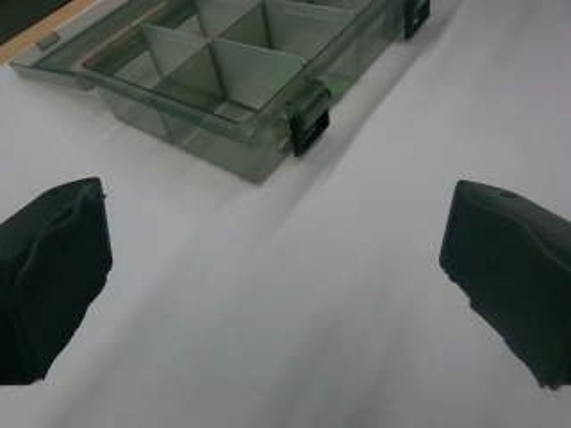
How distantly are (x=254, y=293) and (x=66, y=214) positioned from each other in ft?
0.314

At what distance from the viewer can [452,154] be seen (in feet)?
0.632

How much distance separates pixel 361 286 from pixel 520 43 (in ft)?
0.605

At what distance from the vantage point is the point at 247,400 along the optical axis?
0.445 feet

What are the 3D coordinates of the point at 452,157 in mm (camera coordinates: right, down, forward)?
(78, -27, 191)

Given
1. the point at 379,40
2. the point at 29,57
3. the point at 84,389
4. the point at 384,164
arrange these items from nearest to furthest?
1. the point at 84,389
2. the point at 384,164
3. the point at 379,40
4. the point at 29,57

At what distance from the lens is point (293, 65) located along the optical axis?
0.187m

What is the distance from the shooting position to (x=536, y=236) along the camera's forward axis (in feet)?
0.238

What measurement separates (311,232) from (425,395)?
7.6cm

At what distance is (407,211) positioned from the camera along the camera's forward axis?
176 mm

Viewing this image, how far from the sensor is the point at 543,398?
127 mm

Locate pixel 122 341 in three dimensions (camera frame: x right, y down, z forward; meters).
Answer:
(-0.068, 0.053, 0.154)

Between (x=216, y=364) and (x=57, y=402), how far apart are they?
0.064m

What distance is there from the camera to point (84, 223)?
81mm

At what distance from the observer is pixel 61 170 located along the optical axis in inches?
8.90

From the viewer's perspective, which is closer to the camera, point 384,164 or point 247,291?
point 247,291

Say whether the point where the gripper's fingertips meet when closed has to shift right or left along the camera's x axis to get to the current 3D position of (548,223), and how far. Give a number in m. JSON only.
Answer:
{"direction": "right", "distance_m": 0.053}

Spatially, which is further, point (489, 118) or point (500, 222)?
point (489, 118)

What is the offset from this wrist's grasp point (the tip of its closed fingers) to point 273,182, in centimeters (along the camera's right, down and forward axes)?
(-0.1, -1.1, 8.9)

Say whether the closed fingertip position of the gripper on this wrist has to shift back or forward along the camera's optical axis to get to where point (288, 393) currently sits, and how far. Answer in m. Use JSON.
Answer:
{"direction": "forward", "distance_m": 0.028}

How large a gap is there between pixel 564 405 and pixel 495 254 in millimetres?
82

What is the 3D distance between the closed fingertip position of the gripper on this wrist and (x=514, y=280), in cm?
6.0

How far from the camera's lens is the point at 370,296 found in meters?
0.154

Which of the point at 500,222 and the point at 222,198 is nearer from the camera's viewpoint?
the point at 500,222

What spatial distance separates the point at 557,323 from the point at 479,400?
3.05 inches

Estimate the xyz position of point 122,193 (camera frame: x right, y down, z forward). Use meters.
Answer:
(-0.091, -0.011, 0.207)

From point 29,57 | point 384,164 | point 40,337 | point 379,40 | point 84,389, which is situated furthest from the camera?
point 29,57
